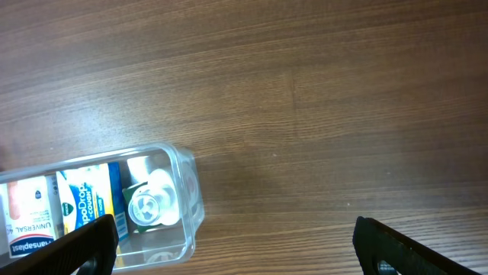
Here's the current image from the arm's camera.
fingertip plane to the container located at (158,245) (inches) = 7.6
sideways alignment to the container (inches; use signs: + is right) = -4.9
